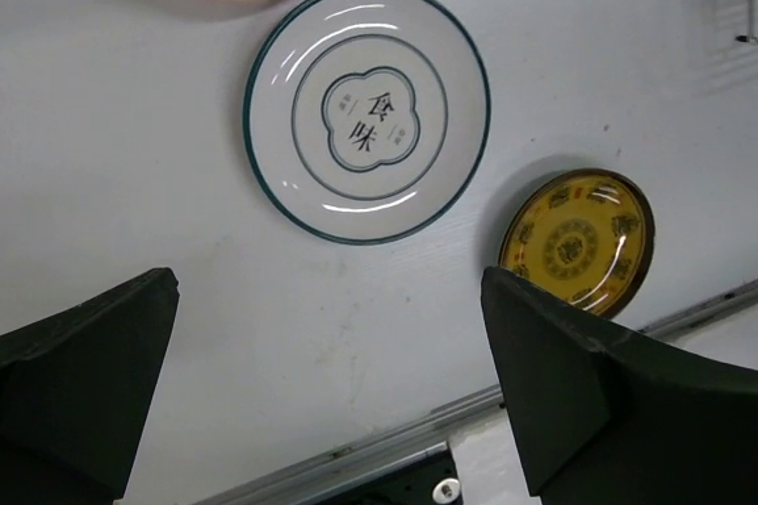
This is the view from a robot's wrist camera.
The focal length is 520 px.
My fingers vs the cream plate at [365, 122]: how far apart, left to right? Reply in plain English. Just about 2.1 cm right.
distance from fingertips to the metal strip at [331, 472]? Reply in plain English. 36.5 cm from the fingertips.
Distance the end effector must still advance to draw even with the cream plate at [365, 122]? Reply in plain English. Roughly 20.4 cm ahead of the tips.
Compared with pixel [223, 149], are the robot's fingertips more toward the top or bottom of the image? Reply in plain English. The robot's fingertips are closer to the bottom edge than pixel [223, 149].
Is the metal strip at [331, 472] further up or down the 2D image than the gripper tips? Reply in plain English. The metal strip at [331, 472] is further down in the 2D image.
